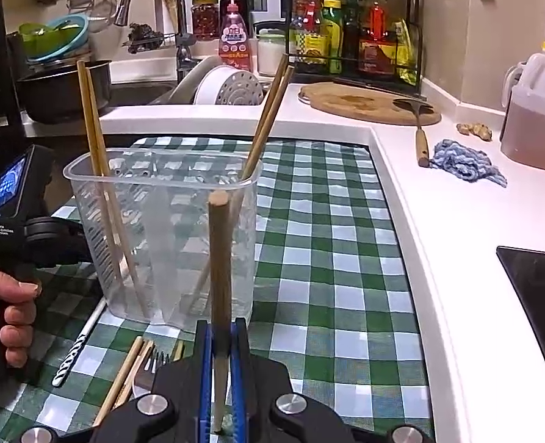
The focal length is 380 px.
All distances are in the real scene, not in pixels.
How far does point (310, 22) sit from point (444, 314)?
0.94 m

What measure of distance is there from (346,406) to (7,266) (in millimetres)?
296

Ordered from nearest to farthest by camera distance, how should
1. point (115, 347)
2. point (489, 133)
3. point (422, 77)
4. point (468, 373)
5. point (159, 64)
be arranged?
point (468, 373)
point (115, 347)
point (489, 133)
point (422, 77)
point (159, 64)

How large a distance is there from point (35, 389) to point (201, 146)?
560 millimetres

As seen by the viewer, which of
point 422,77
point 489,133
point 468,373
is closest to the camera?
point 468,373

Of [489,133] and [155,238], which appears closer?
[155,238]

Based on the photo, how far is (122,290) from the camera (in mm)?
311

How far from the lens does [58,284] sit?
363 mm

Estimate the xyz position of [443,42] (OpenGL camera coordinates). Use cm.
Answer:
(45.2, 45.8, -81.5)

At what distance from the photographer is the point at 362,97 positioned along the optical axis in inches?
33.47

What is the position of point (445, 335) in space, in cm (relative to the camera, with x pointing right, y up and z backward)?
(13.6, -8.5, -25.9)

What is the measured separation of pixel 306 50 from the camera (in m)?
1.00

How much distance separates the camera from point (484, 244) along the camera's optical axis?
36.9cm

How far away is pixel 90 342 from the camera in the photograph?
300 millimetres

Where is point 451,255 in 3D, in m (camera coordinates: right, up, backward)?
(0.183, -0.032, -0.351)

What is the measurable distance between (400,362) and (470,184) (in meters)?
0.32

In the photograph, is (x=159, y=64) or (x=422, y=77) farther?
(x=159, y=64)

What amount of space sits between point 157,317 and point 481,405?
0.28 meters

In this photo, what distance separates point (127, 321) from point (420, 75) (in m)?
1.03

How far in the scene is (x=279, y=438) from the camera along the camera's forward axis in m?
0.07

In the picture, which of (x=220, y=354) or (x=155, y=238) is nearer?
(x=220, y=354)

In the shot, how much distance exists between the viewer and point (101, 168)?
0.26 meters

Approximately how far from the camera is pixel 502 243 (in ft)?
1.23
